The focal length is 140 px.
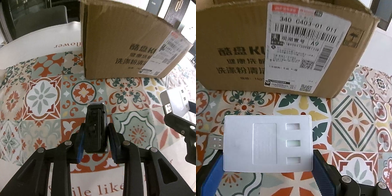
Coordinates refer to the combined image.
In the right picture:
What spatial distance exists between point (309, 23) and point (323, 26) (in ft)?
0.045

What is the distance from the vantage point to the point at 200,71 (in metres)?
0.166

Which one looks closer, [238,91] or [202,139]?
[202,139]

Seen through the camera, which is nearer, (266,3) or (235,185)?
(266,3)

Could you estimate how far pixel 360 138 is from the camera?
7.80 inches

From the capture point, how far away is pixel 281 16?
10.6 centimetres

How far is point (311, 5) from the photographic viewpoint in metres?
0.096

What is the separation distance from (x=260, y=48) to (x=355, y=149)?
7.61 inches

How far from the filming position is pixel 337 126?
8.03 inches

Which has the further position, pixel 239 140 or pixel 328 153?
pixel 328 153

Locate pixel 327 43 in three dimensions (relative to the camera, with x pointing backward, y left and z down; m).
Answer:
(-0.131, -0.036, -0.056)

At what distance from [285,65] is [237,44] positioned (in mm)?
62

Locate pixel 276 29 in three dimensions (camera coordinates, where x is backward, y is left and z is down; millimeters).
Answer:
(-118, 14, -66)

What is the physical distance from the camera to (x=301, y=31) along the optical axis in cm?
12.0

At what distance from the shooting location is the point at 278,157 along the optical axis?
0.100m

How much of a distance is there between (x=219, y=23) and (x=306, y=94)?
15.9cm

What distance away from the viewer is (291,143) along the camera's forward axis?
10.6 cm
